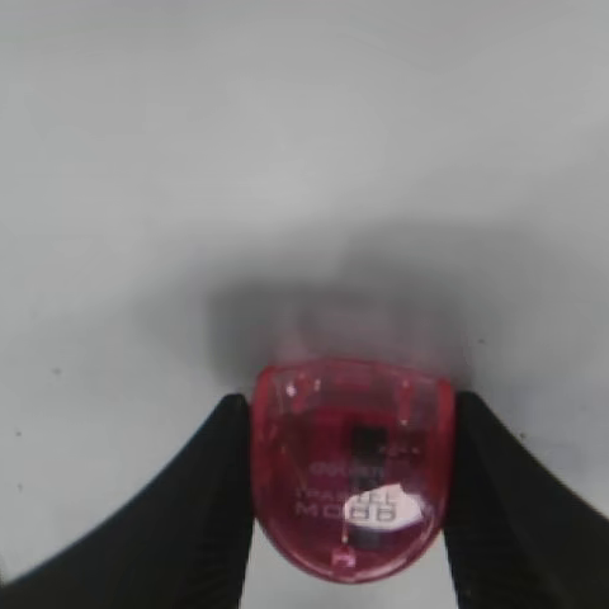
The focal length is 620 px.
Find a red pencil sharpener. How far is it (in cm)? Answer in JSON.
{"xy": [353, 447], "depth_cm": 10.5}
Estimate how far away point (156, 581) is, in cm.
6.4
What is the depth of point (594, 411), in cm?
11.8
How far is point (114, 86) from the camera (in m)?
0.108
